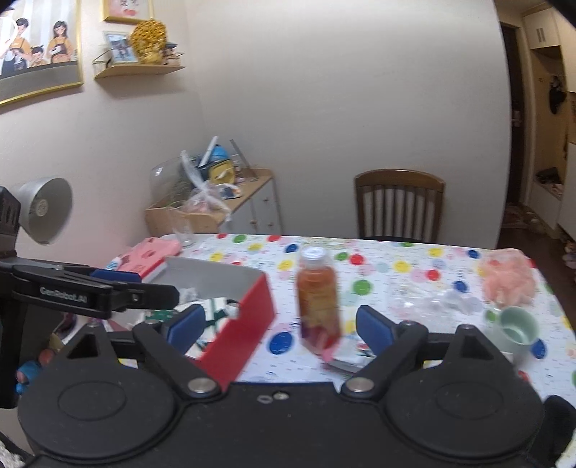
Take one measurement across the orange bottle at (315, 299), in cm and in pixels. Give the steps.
Actual size ≈ 5.4 cm
Opposite edges: (298, 301), (337, 298)
Apparent size = √((337 - 298)² + (301 - 298)²) = 39 px
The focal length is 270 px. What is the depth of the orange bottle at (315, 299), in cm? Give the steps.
Distance from the camera = focal length × actual size / apparent size = 270 × 5.4 / 39 = 37.4 cm
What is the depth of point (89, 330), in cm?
8.0
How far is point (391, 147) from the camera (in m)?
1.122
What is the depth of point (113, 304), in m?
0.138
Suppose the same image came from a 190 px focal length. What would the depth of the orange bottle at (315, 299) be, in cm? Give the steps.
Distance from the camera = focal length × actual size / apparent size = 190 × 5.4 / 39 = 26.3 cm
